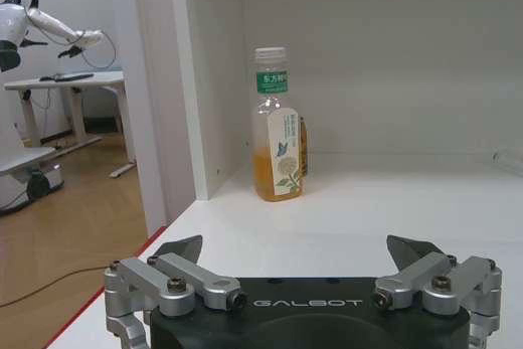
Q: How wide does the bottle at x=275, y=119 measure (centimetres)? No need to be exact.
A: The bottle at x=275, y=119: about 6 cm.
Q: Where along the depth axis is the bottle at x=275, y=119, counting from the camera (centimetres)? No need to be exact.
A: Maybe 51 cm.
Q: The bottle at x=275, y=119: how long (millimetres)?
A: I'd put the bottle at x=275, y=119 at 202 mm.
